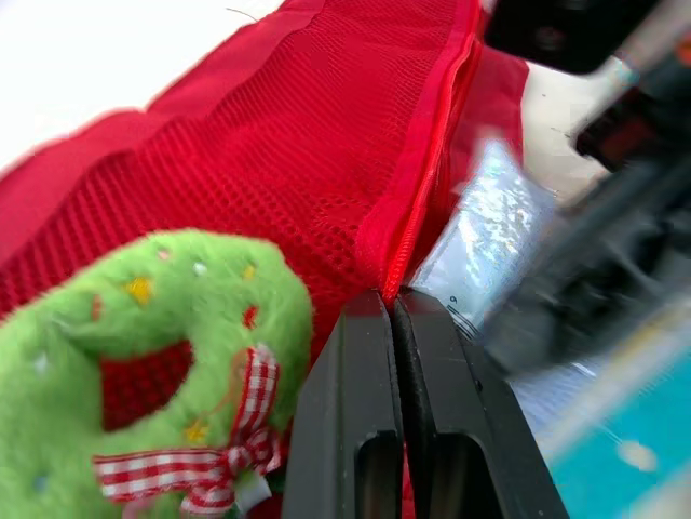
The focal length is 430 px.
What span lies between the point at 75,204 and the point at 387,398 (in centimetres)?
12.1

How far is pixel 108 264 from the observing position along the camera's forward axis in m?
0.089

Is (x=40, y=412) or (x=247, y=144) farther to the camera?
(x=247, y=144)

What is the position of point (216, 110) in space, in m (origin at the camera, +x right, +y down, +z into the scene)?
(-0.054, -0.061, 0.174)

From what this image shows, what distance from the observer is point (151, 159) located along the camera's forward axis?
0.478 feet

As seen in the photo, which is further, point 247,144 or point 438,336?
point 247,144

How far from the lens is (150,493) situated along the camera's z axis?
2.79 inches

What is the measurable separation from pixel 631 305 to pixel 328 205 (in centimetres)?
8.5

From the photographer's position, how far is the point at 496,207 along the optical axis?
12.3 cm

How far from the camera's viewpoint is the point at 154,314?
0.278 feet

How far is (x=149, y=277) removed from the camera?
3.38 inches

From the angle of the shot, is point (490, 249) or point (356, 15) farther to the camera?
point (356, 15)

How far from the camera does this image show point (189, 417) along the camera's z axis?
0.077 meters

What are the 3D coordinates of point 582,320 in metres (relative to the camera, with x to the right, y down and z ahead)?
(0.055, 0.014, 0.101)

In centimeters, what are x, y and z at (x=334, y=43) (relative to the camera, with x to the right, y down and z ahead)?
(-0.8, -11.3, 22.3)

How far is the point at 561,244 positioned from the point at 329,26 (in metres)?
0.191

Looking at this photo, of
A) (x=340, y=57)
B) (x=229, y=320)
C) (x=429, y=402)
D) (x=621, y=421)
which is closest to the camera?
(x=429, y=402)

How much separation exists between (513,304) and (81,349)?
9.1cm

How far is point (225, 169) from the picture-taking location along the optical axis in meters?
0.145

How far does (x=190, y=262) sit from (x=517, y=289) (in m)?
0.074

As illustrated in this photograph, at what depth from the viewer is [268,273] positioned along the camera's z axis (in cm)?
9.5

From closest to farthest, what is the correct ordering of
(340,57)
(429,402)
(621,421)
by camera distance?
(429,402) → (621,421) → (340,57)
